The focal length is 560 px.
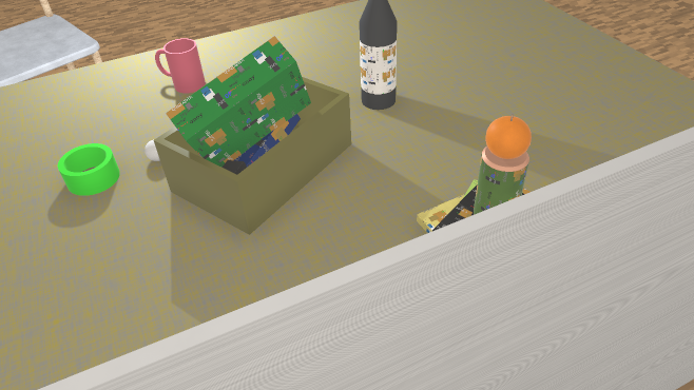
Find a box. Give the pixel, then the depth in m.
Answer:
(242, 103), 0.885 m

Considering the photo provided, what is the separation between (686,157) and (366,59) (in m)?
0.626

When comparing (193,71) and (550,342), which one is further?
(193,71)

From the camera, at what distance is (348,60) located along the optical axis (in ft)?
4.554

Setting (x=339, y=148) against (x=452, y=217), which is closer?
(x=452, y=217)

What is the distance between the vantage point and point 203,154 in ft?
3.058

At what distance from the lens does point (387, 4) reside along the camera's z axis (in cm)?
109.2

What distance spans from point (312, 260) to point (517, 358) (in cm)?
35.6

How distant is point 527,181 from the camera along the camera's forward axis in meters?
1.033

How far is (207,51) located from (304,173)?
1.989 ft

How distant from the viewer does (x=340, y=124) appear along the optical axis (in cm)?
107.3

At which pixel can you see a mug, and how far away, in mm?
(182,64), 1258 mm

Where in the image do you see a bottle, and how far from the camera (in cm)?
[378, 44], 111.9 cm

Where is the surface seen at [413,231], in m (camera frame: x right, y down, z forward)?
(0.113, 0.061, 0.953)

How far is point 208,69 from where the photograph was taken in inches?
54.56

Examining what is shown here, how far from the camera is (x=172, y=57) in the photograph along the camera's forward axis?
124.7 cm

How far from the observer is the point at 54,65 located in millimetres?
2057

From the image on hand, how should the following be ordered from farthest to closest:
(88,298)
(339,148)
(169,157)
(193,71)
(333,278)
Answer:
1. (193,71)
2. (339,148)
3. (169,157)
4. (88,298)
5. (333,278)

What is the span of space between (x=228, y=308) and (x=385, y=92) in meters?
0.580

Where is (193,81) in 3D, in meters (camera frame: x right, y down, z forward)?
(-0.352, -0.260, 1.294)
